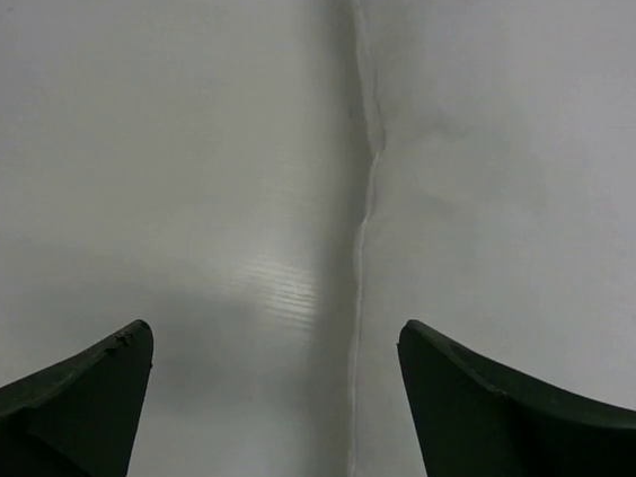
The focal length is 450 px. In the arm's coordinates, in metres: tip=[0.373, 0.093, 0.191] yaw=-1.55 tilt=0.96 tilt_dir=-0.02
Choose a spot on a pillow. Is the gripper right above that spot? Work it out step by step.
Pillow: at (498, 230)
Going straight down, the gripper lands at: (264, 321)
Gap right in the picture ≈ 0.113 m
Gap up in the picture ≈ 0.045 m
Picture right, in the arm's axes = (cos(yaw), sin(yaw)) = (cos(-1.55), sin(-1.55)) = (0.021, -1.000)
Picture up, in the arm's axes = (-sin(yaw), cos(yaw)) = (1.000, 0.021)
Move = gap right · picture right + gap up · picture up = 0.113 · (0.021, -1.000) + 0.045 · (1.000, 0.021) = (0.047, -0.112) m
Goal = tip + move = (0.373, 0.093) + (0.047, -0.112) = (0.420, -0.019) m
Length of the move = √(0.047² + (-0.112)²) = 0.121 m
Lined up (within 0.02 m)? 0.121 ≥ 0.02, so no
